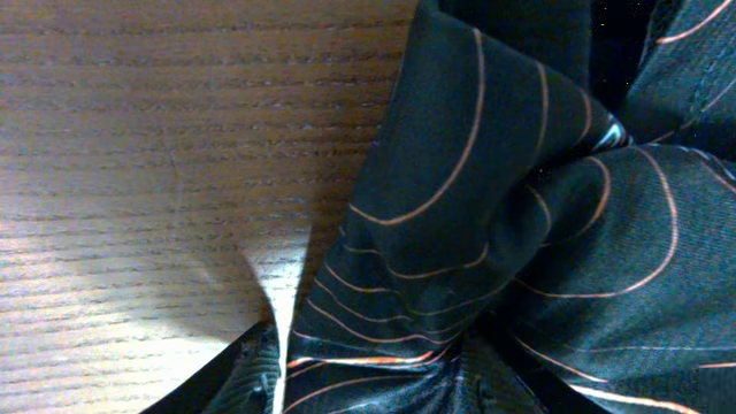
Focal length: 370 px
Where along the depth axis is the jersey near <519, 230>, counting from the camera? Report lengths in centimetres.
about 7.3 cm
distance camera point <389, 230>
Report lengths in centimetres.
about 7.6 cm
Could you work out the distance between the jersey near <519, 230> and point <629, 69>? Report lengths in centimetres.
about 3.8 cm
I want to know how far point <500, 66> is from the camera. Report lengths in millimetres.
about 65 mm
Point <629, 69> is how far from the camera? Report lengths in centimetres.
about 7.2 cm
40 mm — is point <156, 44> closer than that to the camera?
no
